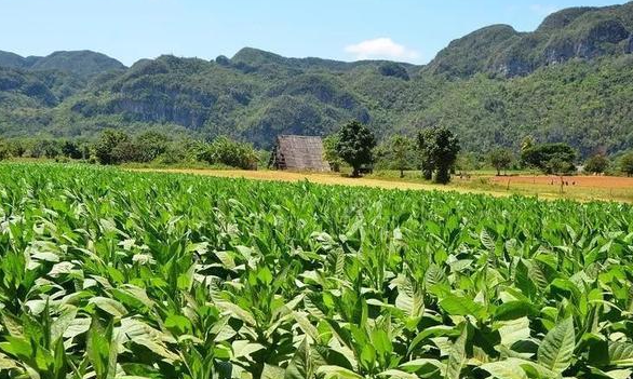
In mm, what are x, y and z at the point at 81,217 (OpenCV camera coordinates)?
(-2699, 323, 6296)

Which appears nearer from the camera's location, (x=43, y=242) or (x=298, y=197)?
(x=43, y=242)

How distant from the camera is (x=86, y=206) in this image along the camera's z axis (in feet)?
23.5

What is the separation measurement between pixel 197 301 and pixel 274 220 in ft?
12.2

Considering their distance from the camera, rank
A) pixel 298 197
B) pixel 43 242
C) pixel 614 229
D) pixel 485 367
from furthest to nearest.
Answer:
pixel 298 197 → pixel 614 229 → pixel 43 242 → pixel 485 367

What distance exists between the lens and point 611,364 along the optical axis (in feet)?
7.22

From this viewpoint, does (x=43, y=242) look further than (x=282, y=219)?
No

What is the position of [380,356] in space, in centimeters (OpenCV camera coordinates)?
(26, 68, 224)

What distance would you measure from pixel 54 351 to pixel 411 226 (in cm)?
471

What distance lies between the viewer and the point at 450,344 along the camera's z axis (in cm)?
244

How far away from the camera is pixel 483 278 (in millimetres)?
3115

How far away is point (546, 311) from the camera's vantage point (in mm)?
2605

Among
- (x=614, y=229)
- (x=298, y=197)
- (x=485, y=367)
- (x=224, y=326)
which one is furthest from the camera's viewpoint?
(x=298, y=197)

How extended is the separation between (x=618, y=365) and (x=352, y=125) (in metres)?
70.9

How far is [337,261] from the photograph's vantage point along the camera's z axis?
4.00 metres

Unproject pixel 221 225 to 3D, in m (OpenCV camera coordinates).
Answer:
(-1.06, 0.40, 6.19)

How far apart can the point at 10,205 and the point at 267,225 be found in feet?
13.7

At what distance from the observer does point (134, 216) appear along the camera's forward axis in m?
6.40

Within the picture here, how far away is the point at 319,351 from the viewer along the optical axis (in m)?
2.18

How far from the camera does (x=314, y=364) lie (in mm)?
2145

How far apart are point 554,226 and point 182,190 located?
789 cm

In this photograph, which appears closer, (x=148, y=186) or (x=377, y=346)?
(x=377, y=346)

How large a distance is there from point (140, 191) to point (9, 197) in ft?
8.74
